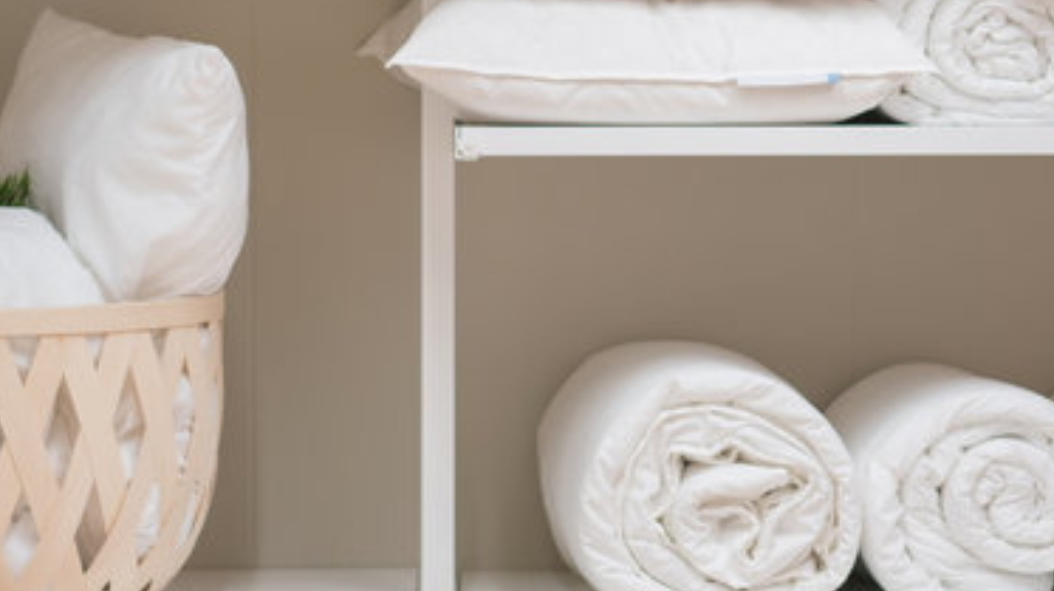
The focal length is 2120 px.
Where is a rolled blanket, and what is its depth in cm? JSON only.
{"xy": [696, 487], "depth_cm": 198.1}
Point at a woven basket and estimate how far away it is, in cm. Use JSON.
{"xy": [21, 470], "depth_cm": 190.1}
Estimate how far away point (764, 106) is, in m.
1.96
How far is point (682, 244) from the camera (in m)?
2.33
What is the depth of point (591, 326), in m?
2.33
